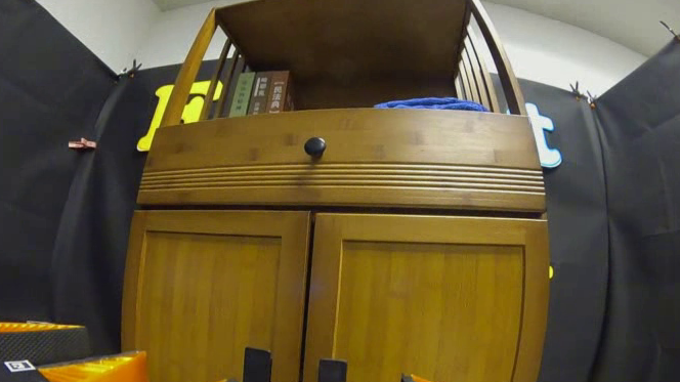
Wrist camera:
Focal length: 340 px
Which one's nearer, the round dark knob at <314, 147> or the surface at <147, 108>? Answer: The round dark knob at <314, 147>.
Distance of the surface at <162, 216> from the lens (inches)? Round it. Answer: About 16 inches.
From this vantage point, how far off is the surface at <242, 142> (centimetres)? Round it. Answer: About 44 centimetres.
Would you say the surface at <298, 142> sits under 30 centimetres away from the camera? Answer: No.
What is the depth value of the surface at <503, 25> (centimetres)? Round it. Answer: About 148 centimetres.
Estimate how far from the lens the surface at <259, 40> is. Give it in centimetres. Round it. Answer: About 75 centimetres.
